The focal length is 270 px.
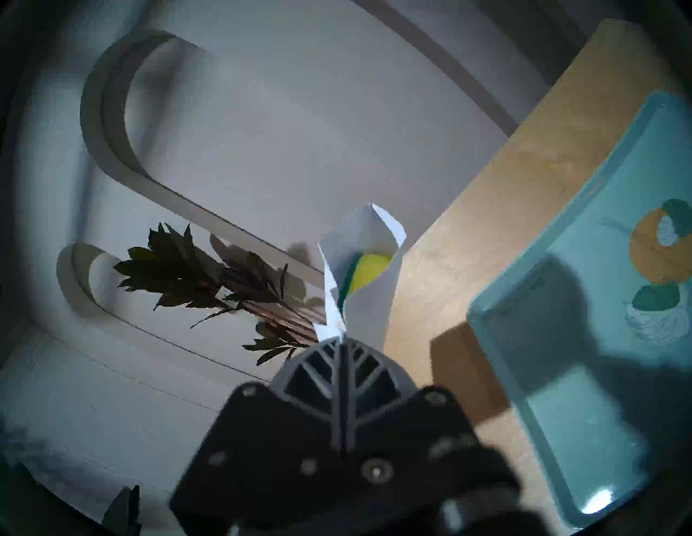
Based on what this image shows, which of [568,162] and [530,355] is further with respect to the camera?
[568,162]

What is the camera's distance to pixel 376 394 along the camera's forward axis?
86mm

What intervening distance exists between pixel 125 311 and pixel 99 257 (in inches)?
19.16

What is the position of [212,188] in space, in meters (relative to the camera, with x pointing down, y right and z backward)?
(-0.451, -0.756, -1.468)

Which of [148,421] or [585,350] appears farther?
[148,421]

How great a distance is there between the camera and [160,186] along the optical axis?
1.42 m

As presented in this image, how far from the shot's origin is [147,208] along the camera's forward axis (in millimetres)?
1304

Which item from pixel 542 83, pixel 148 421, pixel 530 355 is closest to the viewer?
pixel 530 355

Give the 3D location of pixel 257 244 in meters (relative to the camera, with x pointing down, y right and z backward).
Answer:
(-0.132, -0.512, -1.576)

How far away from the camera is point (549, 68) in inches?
45.87

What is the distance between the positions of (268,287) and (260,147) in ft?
2.57

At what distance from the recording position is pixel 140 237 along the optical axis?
54.60 inches

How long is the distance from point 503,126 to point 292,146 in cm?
119.6

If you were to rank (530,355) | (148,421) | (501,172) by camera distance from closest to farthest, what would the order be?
(530,355) < (501,172) < (148,421)

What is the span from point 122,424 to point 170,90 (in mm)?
2482

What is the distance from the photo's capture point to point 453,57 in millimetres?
1168

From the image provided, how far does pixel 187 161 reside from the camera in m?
1.38

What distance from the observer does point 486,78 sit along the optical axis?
1217mm

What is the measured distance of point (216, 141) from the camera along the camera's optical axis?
1.34 metres

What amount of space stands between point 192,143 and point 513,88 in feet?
5.86

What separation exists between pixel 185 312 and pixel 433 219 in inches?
73.06

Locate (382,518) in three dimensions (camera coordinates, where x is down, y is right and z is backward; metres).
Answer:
(0.044, 0.007, -0.039)
